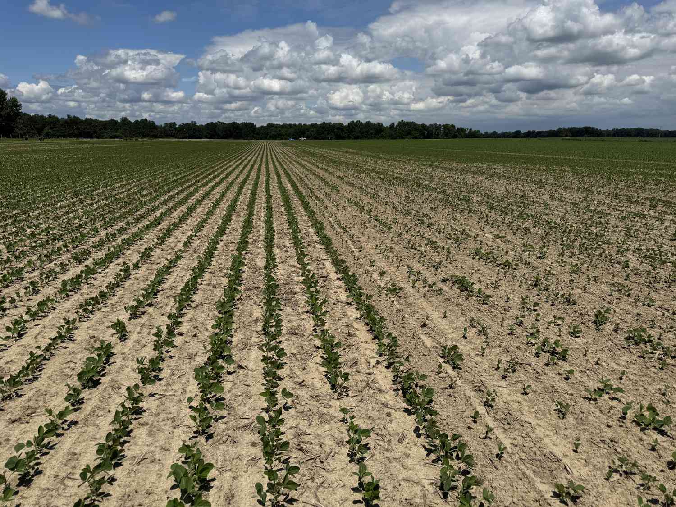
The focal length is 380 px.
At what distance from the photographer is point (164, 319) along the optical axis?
7.98 meters

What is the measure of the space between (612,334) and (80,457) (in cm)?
914

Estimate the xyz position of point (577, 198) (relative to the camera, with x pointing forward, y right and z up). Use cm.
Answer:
(2317, 1474, 339)

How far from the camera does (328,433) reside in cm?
499

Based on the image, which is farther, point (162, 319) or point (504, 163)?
point (504, 163)

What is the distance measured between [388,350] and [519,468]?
281cm

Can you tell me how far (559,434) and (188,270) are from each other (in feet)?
31.8

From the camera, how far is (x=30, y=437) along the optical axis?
15.5ft

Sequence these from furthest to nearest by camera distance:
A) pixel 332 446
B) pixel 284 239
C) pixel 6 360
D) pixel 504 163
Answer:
pixel 504 163 > pixel 284 239 > pixel 6 360 > pixel 332 446

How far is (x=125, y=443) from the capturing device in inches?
186

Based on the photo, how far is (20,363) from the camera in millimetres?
6250

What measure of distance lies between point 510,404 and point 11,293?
1108cm

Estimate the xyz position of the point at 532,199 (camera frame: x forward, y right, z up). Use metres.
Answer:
(23.05, 11.96, 3.32)

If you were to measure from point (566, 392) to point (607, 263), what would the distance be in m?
7.73

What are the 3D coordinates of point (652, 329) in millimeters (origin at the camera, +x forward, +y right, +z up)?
(7754, 6496, -1562)

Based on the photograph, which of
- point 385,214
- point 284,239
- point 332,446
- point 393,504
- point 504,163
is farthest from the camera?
point 504,163

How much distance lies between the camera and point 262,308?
868 centimetres

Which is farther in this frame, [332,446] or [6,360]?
[6,360]

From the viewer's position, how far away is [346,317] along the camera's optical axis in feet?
27.6

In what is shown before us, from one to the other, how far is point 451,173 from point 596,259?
86.3 ft

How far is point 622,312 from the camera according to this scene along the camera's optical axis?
852 cm

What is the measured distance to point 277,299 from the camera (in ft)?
28.6

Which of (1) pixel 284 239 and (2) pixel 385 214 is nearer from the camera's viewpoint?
(1) pixel 284 239
